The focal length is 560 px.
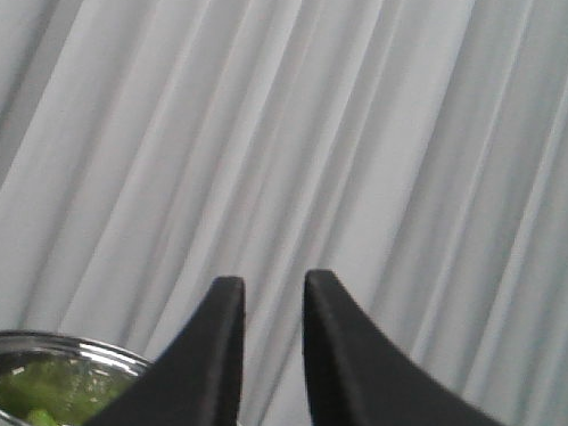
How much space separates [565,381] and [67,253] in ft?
2.926

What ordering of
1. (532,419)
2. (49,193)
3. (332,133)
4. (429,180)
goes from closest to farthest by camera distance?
(49,193) → (332,133) → (429,180) → (532,419)

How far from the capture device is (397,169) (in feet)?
2.990

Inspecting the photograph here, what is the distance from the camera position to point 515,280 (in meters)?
0.990

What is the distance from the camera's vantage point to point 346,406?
2.94 inches

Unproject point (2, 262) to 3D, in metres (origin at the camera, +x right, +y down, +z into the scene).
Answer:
(-0.382, 0.067, 0.766)

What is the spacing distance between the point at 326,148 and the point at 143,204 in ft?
0.946

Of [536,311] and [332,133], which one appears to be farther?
[536,311]

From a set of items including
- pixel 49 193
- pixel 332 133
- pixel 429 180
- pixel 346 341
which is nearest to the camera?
pixel 346 341

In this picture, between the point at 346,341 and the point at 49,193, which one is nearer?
the point at 346,341

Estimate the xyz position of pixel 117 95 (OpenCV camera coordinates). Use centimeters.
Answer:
(-23.8, -16.9, 78.8)

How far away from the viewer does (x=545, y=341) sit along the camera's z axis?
1041 millimetres

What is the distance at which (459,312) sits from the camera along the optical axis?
98.9cm

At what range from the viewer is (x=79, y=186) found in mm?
804

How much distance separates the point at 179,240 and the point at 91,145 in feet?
0.621

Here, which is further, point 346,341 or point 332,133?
point 332,133

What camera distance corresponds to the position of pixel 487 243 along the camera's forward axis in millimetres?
984

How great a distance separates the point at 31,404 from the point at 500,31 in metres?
0.888

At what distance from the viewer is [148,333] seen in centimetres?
84.3

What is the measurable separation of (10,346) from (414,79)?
690 mm

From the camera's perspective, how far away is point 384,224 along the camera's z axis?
0.912 metres

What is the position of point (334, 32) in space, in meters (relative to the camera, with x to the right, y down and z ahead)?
(0.080, -0.287, 0.875)

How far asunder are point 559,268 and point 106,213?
78.8cm
